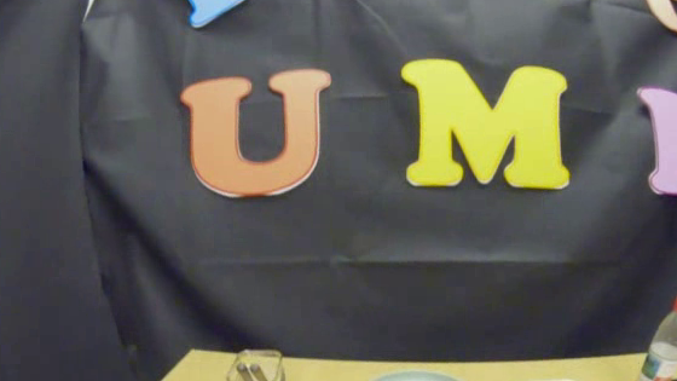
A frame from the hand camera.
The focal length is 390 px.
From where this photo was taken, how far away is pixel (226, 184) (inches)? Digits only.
32.0
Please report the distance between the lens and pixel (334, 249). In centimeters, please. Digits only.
79.8
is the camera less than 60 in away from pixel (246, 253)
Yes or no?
yes
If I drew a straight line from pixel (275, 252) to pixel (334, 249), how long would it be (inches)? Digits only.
5.0
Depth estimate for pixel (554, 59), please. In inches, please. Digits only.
29.2
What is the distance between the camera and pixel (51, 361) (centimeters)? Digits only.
57.7
